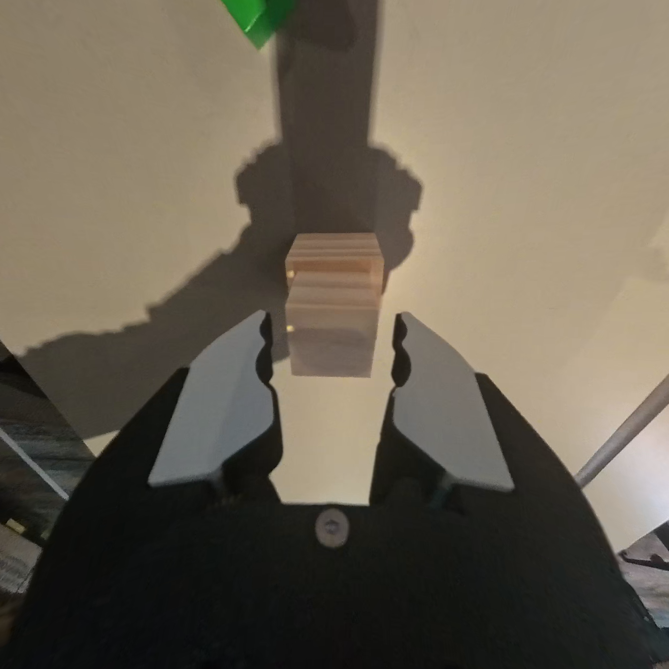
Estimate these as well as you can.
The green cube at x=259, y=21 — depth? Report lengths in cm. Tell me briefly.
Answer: Around 11.5 cm.
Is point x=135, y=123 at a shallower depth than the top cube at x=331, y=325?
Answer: Nope.
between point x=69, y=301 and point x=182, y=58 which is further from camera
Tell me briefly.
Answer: Point x=69, y=301 is the more distant one.
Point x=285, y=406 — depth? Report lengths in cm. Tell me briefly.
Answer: I'd say 28.2 cm.
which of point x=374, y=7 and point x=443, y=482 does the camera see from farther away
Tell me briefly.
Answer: I'd go with point x=374, y=7.
